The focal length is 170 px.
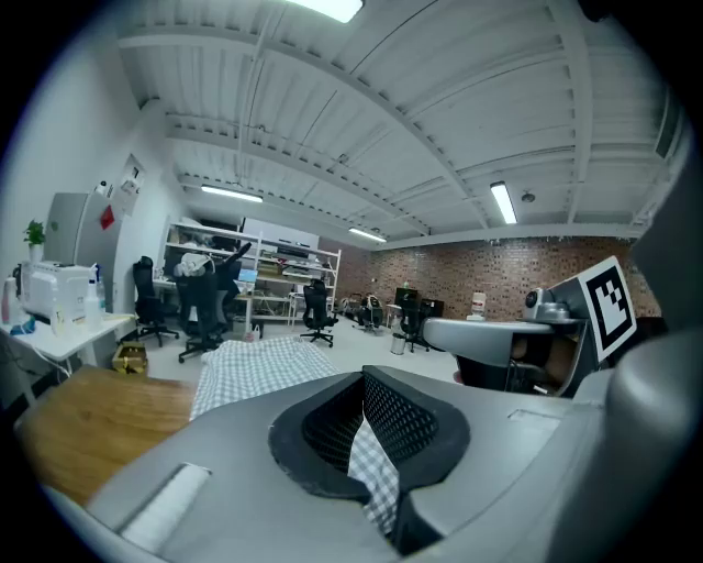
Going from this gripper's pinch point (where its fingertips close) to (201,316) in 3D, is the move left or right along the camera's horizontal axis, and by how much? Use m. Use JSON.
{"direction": "left", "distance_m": 1.609}

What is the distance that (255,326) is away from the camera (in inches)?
91.65

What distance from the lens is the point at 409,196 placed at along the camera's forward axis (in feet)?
8.89

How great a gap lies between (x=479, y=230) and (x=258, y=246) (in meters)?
4.60

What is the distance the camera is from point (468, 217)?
2904 millimetres

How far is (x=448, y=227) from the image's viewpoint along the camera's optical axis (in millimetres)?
3577

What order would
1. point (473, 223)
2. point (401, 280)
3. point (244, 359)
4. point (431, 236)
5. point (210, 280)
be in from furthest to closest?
1. point (401, 280)
2. point (431, 236)
3. point (473, 223)
4. point (210, 280)
5. point (244, 359)

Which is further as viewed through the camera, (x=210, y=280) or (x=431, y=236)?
(x=431, y=236)

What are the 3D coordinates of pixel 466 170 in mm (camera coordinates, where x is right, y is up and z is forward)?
(1518, 1565, 1734)

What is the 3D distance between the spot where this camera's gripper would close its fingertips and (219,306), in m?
2.10

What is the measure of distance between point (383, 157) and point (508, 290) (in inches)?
122.46

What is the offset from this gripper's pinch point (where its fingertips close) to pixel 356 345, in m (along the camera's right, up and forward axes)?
(0.021, -1.080, 2.888)

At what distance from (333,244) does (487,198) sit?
575.2cm

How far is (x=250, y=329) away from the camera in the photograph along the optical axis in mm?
2281

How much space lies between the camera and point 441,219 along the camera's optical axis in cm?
332.0

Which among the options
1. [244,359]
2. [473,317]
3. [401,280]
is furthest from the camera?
[401,280]

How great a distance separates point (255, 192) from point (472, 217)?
4.66 metres

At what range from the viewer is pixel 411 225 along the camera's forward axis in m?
3.57

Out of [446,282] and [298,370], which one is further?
[446,282]

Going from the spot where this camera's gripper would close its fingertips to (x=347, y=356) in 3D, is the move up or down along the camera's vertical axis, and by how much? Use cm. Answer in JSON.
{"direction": "down", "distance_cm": 106.3}

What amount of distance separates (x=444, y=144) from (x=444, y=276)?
275.4 centimetres

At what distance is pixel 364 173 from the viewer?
2.27 m

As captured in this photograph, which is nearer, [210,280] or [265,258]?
[210,280]

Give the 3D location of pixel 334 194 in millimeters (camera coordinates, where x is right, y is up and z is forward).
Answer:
(-407, 1826, 3035)

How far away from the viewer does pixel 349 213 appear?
12.695 ft

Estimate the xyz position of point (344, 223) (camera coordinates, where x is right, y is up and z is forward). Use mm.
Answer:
(-285, 1671, 4299)

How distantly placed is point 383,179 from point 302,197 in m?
1.85
